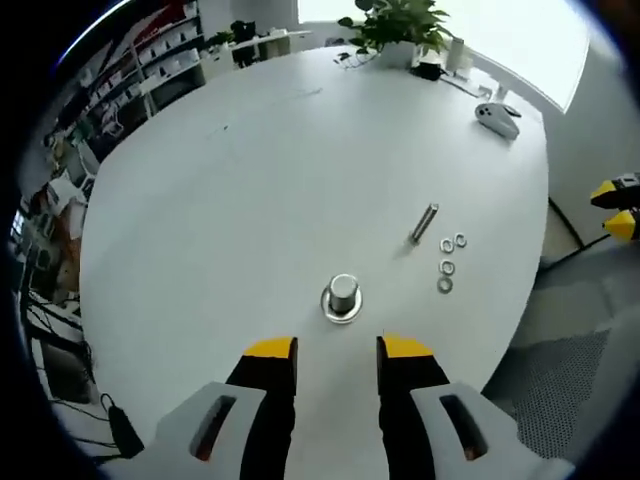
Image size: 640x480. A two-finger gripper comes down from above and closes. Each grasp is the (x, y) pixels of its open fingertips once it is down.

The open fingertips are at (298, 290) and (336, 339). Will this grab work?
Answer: No

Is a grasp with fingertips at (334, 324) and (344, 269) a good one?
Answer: Yes

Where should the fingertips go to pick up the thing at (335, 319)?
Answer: [[317, 293], [367, 300]]

